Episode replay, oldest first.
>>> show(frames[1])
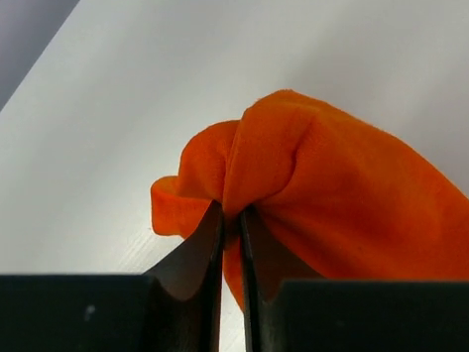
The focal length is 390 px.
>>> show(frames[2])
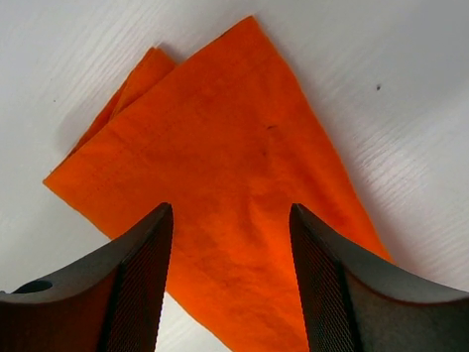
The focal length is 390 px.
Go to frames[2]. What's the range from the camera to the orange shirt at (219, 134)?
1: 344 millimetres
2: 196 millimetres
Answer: 2
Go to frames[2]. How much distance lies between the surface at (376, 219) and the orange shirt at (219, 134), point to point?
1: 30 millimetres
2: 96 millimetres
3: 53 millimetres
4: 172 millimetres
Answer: 2
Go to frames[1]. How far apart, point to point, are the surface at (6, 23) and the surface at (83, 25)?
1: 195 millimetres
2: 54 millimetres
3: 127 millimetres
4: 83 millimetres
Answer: 4
